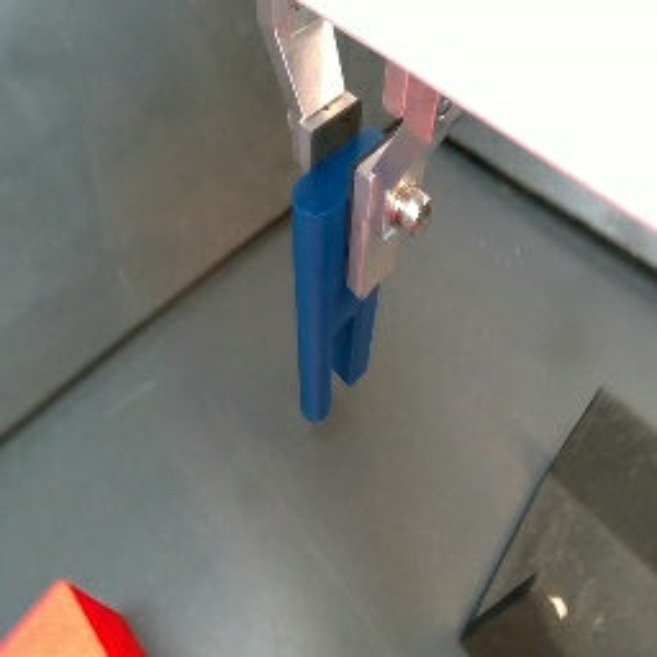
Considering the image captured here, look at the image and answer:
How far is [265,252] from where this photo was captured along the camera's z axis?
0.282 meters

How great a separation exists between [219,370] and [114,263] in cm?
7.8

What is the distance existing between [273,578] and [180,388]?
9.7cm

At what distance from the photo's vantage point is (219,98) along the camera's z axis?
0.264 metres

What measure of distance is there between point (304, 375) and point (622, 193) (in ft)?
0.439

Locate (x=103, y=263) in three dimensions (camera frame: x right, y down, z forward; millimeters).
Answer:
(-126, -30, 232)

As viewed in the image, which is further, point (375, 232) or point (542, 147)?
point (375, 232)

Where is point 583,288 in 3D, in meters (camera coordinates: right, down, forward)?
(0.175, -0.021, 0.266)

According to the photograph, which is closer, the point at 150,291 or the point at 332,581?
the point at 332,581

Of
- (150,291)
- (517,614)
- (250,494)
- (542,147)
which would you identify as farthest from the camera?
(150,291)

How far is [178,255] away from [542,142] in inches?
8.91

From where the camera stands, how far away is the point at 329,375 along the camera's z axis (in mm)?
181

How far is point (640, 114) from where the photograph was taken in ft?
0.183

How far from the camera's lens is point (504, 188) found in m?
0.315

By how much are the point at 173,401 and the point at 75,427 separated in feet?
0.174

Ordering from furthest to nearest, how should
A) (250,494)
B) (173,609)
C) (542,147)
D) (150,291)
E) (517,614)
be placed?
(150,291), (250,494), (173,609), (517,614), (542,147)

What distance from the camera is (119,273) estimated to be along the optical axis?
23.6cm

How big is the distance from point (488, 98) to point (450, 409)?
0.172 m

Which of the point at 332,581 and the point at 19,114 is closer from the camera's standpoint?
the point at 332,581

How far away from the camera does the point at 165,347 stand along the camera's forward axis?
0.245 m

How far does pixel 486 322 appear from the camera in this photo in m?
0.253

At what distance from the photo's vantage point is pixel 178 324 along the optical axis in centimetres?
25.4

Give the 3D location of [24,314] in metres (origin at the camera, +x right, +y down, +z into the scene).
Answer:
(-0.159, -0.007, 0.213)
